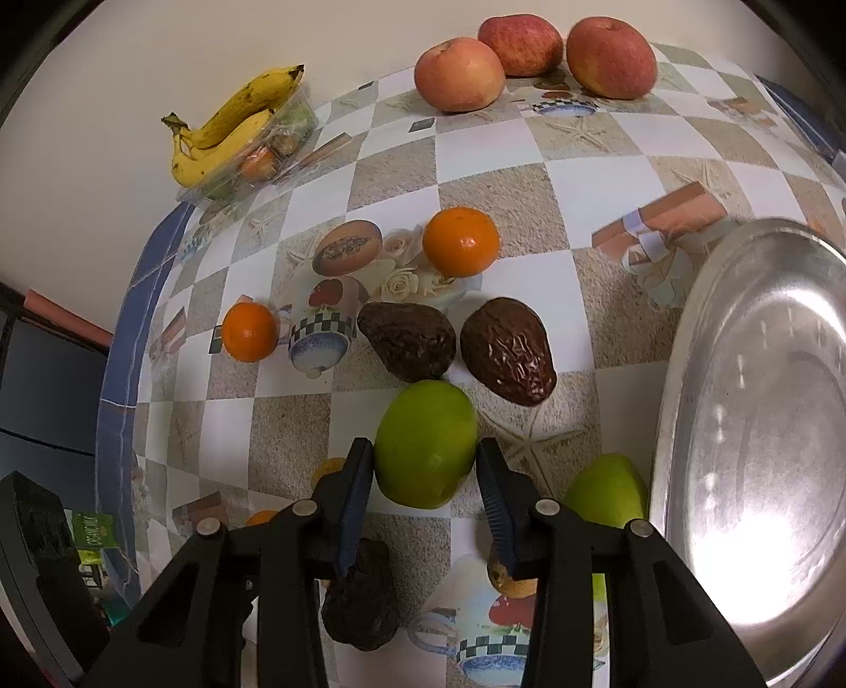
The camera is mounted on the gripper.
Looking at the green fruit at (424, 447), how wide is it? Use a full sentence. Side to side, the width of the green fruit at (424, 447) is about 3.5cm.
Tell me the distance from the camera to the green fruit at (424, 447). Use a full sentence. Measured from the camera, the green fruit at (424, 447) is 10.4cm away.
